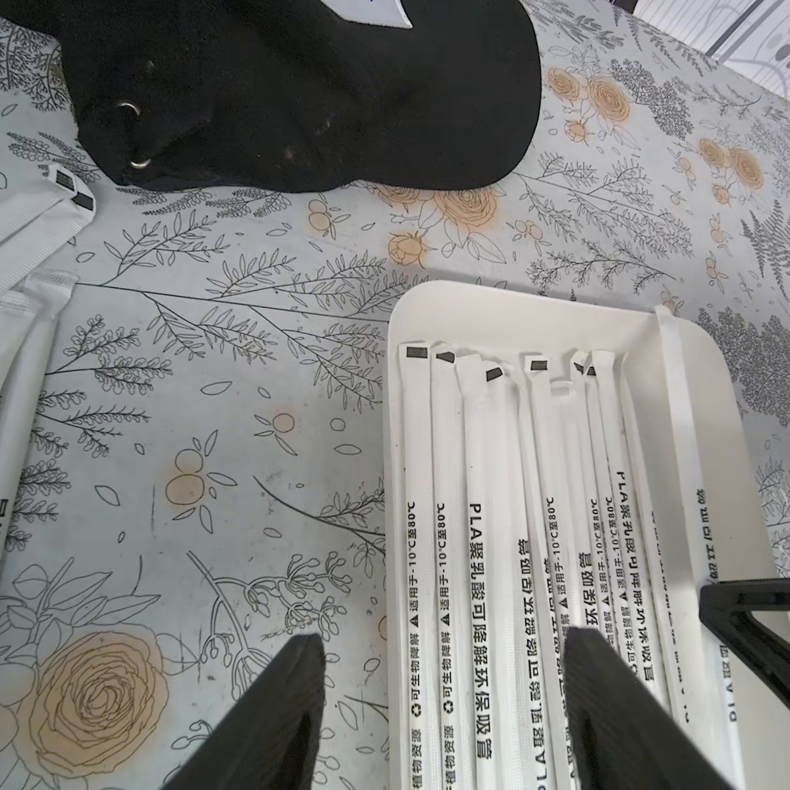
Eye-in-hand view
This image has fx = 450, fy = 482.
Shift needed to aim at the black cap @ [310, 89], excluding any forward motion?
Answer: 2.0 inches to the left, 4.4 inches up
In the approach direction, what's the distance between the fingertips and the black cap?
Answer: 6.1 inches
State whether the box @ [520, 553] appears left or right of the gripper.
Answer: Right
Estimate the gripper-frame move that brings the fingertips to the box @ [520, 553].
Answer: 1.5 inches to the right, 2.3 inches down, 3.3 inches forward
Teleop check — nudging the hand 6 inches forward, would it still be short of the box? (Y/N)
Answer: N
